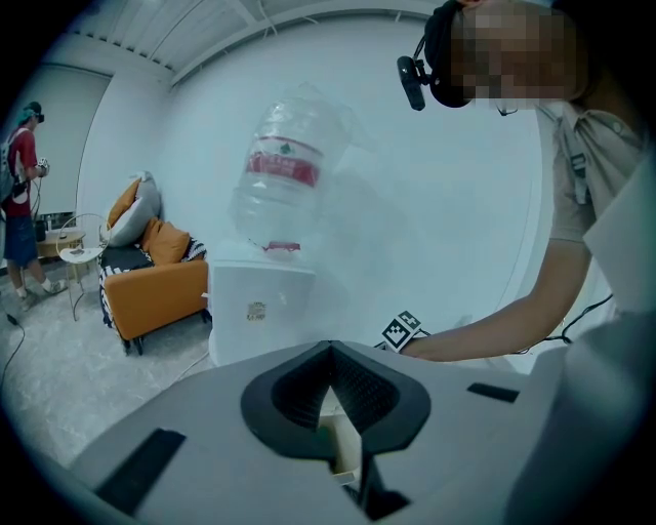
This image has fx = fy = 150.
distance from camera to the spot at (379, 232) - 629 mm
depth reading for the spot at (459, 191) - 502 mm
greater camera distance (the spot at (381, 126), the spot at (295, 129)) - The spot at (381, 126)
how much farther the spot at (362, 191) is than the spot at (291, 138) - 300 mm
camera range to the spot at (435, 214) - 552 mm
